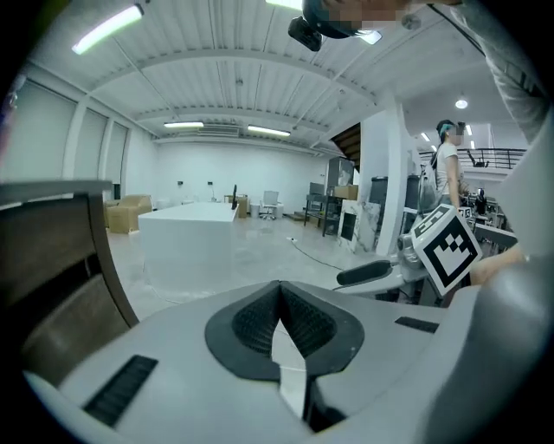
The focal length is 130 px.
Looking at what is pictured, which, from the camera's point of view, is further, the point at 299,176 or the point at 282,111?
the point at 299,176

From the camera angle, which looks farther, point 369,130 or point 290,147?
point 290,147

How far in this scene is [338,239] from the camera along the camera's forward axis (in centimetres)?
229.0

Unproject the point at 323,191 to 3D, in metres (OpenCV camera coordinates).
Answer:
(1.889, -1.159, 5.245)

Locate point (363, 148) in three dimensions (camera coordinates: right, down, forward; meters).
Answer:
(1.946, -1.591, 2.454)

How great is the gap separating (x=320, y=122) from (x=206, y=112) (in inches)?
122.83

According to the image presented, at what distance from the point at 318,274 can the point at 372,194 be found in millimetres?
2188

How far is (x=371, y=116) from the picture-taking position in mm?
2187

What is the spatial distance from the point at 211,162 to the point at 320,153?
162.82 inches

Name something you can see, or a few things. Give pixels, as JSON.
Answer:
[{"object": "person", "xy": [447, 169]}]

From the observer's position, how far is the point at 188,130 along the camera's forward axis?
137.72 inches

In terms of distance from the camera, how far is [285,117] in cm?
301.8

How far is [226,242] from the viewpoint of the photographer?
2.863 feet

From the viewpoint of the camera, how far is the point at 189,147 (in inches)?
154.80

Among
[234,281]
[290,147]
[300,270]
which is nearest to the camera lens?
[234,281]

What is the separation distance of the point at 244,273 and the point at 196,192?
14.310 feet

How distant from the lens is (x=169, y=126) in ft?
8.551

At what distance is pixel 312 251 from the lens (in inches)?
76.68
